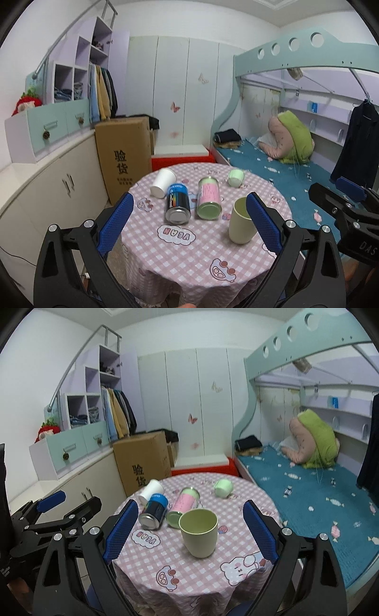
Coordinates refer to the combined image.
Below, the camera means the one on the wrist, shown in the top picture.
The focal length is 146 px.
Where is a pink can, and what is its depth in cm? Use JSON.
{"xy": [209, 199], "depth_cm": 36.2}
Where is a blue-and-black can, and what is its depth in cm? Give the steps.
Position in the image: (178, 202)
Opposite edges: (165, 203), (189, 203)
Size in pixels = 189 - 165 = 24 px
Physical size ≈ 6.1 cm
Depth = focal length · physical size / size in pixels = 146 · 6.1 / 24 = 37.1 cm
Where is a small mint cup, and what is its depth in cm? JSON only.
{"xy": [236, 178], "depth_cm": 50.3}
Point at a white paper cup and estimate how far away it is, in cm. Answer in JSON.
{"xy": [163, 182], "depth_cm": 45.5}
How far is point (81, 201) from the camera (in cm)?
76.4
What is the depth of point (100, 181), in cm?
112.3
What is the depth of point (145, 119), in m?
1.215
